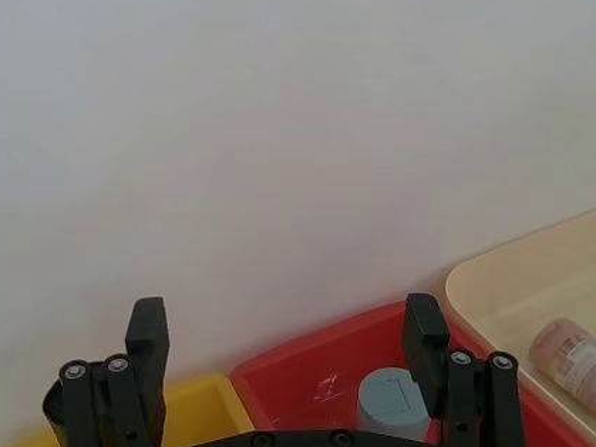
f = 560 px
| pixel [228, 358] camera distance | 445mm |
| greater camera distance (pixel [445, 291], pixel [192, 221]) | pixel [445, 291] |
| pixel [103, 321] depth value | 372mm |
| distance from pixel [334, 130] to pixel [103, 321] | 205mm |
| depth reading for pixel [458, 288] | 517mm |
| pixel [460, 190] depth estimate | 477mm |
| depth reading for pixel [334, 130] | 391mm |
